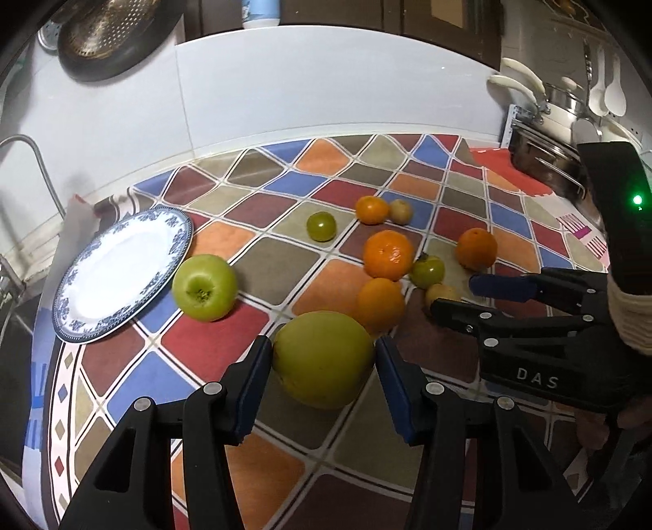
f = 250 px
Could you tell me how far apart the large yellow-green fruit at (324, 359) and the spot at pixel (397, 162) really are? Tell me briefly.
Best guess: 15.5 inches.
Next: depth of the spot at pixel (397, 162) minus depth of the tabletop at (265, 261). Tell me briefly.
Approximately 6.6 inches.
How far is the large yellow-green fruit at (324, 359) from where the picture was taken? Tell me briefly.
Around 3.8 inches.
Is the spot at pixel (236, 131) set back farther from the camera than the spot at pixel (446, 142)? Yes or no?
No
Quick check: how far is the spot at pixel (465, 254) from the tabletop at (265, 261)? Tell me briefly.
It comes to 7.1 inches.
